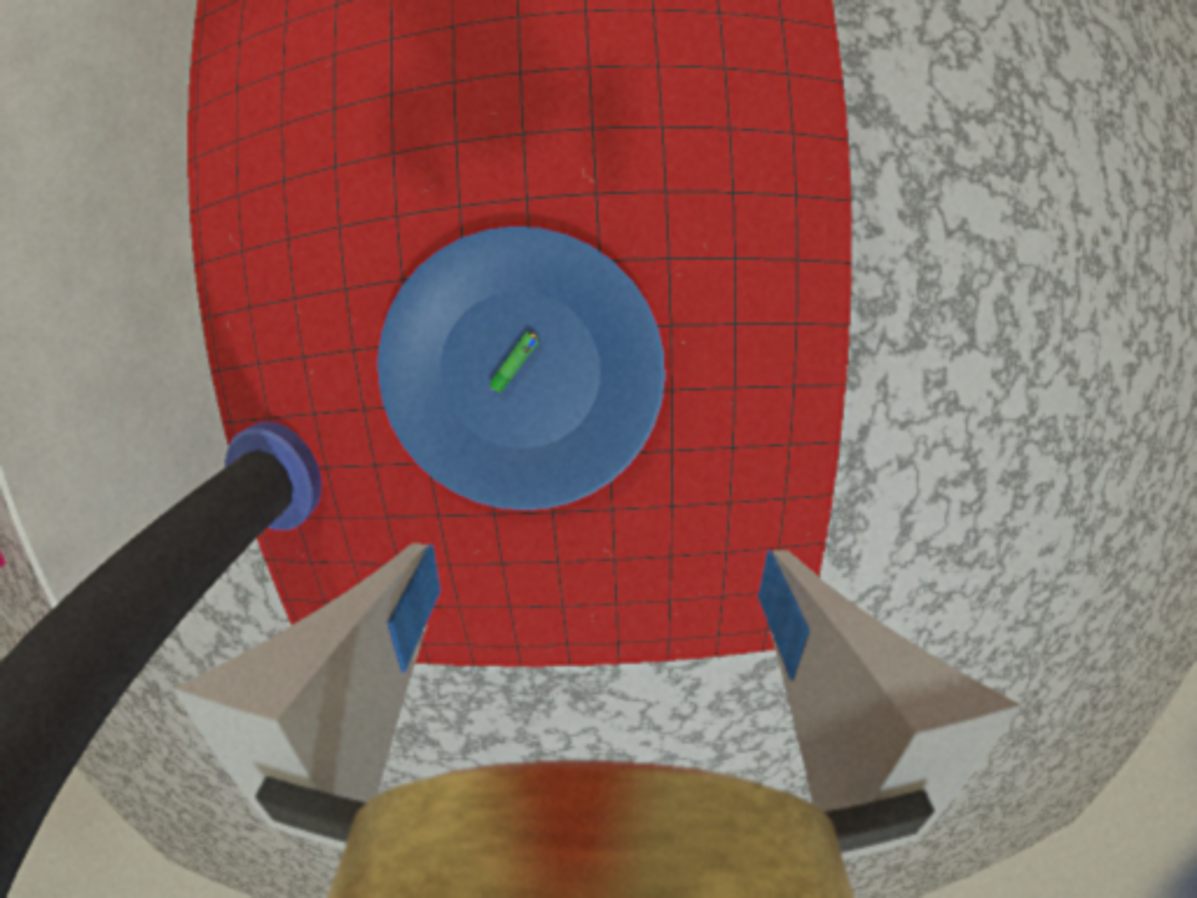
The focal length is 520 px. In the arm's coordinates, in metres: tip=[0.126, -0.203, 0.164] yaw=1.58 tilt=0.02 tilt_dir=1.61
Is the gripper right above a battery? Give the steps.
Battery: pixel (513, 361)
Where the gripper would land: (597, 382)
Gap right in the image ≈ -0.055 m
Gap up in the image ≈ 0.017 m
Image right, in the arm's axes = (cos(yaw), sin(yaw)) = (cos(1.58), sin(1.58)) = (-0.009, 1.000)
Image up, in the arm's axes = (-sin(yaw), cos(yaw)) = (-1.000, -0.009)
Move = gap right × image right + gap up × image up = -0.055 × (-0.009, 1.000) + 0.017 × (-1.000, -0.009) = (-0.017, -0.055) m
New position = tip + move = (0.126, -0.203) + (-0.017, -0.055) = (0.109, -0.258) m
Distance to move = √((-0.017)² + (-0.055)²) = 0.058 m
Lined up (within 0.02 m)? 0.058 ≥ 0.02, so no
